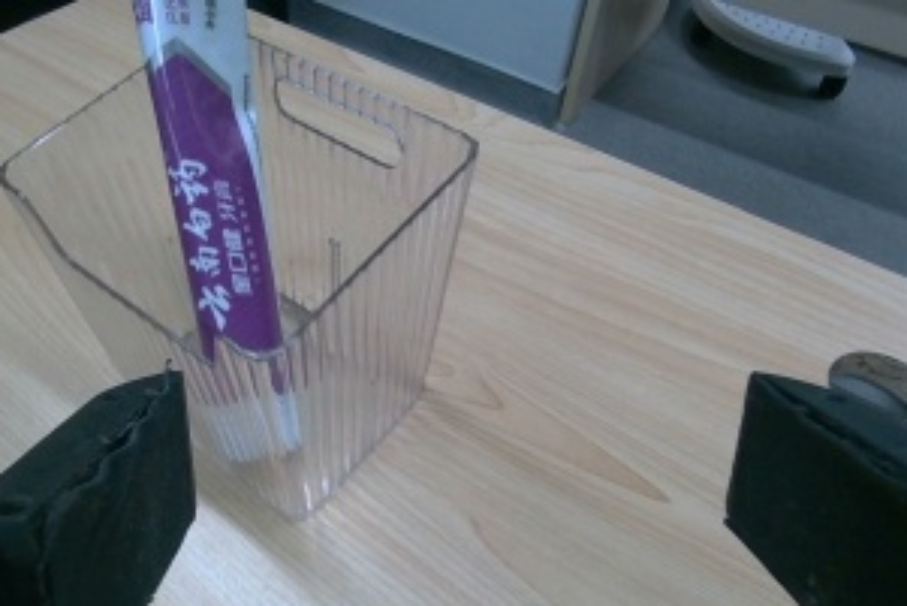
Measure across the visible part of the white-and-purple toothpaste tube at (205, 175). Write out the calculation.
Physical span ≈ 2.8 cm
Opposite edges: (170, 179), (257, 170)
Span in pixels = sqrt((257 - 170)^2 + (179 - 170)^2) = 87 px
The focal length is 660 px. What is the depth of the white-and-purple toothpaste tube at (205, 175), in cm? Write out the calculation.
Depth = focal length * physical span / span in pixels = 660 * 2.8 / 87 = 21.2 cm
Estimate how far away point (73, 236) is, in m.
0.21
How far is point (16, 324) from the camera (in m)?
0.28
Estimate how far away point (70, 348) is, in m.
0.28
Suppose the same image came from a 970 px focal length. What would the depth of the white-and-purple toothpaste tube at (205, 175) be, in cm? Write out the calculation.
Depth = focal length * physical span / span in pixels = 970 * 2.8 / 87 = 31.2 cm
